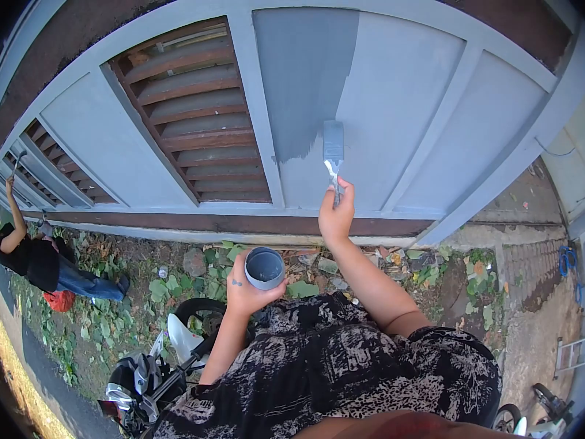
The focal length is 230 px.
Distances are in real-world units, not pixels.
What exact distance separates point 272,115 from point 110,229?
195.7 centimetres

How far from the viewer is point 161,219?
1246mm

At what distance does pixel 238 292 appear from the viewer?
16.12 inches

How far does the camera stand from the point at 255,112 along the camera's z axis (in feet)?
1.66

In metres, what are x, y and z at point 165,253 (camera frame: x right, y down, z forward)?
(-1.000, 0.272, 1.559)

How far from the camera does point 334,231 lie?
446 mm

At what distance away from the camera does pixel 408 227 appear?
1165 millimetres

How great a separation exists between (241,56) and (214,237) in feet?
3.98

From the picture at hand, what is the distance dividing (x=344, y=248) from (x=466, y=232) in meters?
1.67

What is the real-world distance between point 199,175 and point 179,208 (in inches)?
11.73

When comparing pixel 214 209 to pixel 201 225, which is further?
pixel 201 225

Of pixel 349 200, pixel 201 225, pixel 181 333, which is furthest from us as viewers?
pixel 201 225

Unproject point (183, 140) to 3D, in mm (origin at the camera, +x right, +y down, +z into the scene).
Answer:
(-367, -263, 658)

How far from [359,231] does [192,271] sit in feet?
3.80

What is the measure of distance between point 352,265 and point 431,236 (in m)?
1.01

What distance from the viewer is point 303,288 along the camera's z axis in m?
1.39

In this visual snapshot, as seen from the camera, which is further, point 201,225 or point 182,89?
point 201,225

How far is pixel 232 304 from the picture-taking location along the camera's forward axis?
16.31 inches

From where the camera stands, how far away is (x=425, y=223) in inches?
43.06

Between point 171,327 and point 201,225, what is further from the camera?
point 201,225

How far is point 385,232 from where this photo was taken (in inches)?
48.97

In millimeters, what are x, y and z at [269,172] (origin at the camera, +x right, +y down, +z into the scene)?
(-78, -157, 746)

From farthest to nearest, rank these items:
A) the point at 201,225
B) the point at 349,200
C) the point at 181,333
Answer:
the point at 201,225, the point at 181,333, the point at 349,200
